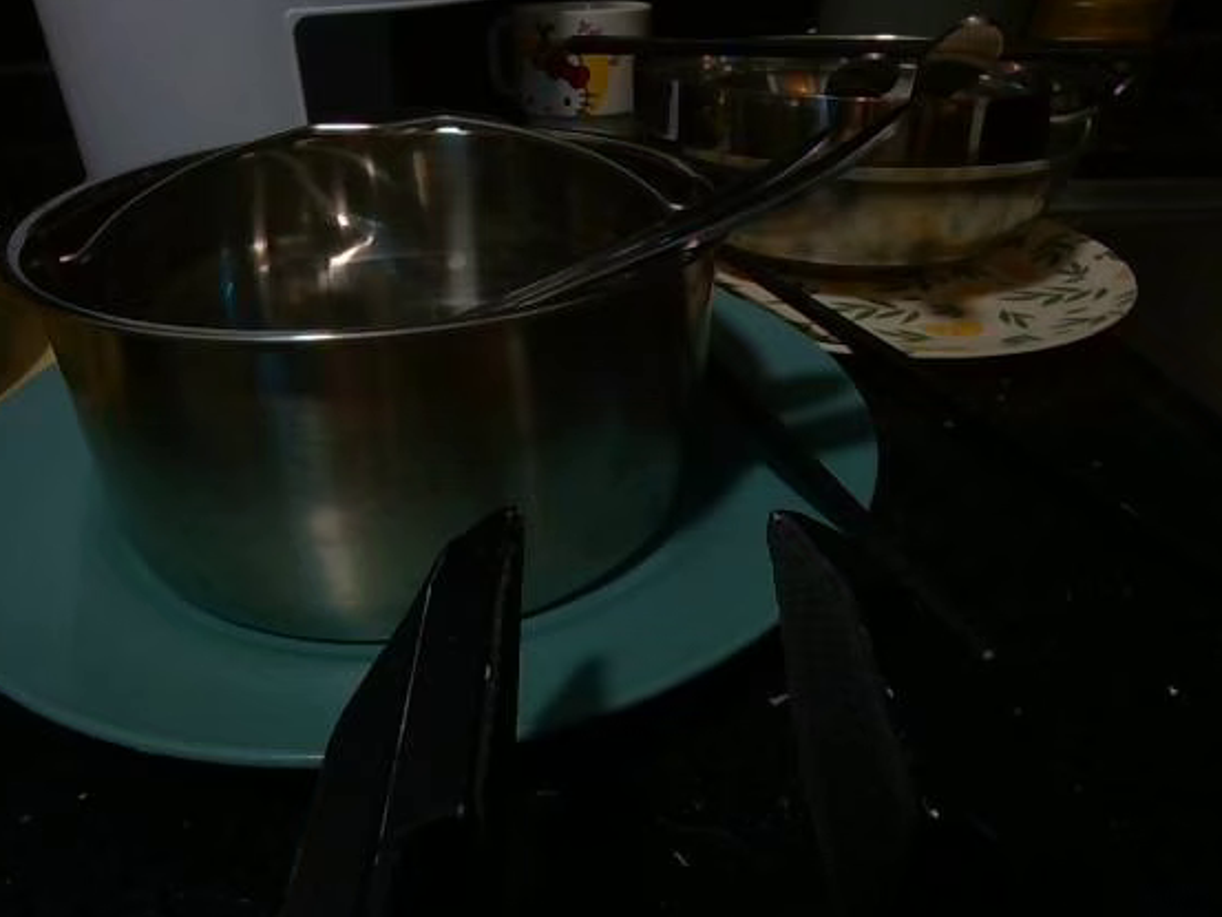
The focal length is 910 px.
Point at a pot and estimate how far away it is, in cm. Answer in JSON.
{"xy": [295, 423], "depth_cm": 14.6}
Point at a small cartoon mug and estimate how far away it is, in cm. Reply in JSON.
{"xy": [555, 82], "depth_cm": 52.6}
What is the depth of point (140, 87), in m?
0.389
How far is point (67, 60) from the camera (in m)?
0.401
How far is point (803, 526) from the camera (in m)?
0.104
